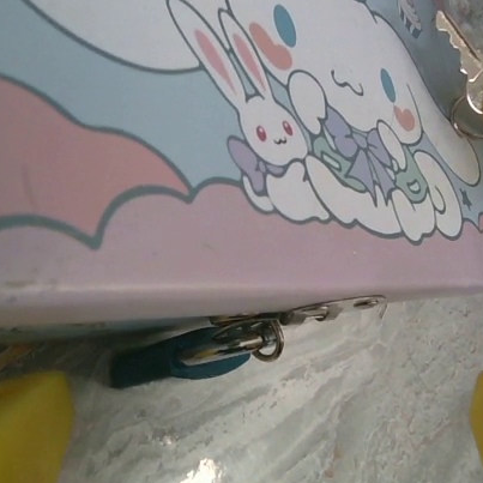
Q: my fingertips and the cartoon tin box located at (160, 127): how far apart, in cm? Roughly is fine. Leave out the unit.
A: 6
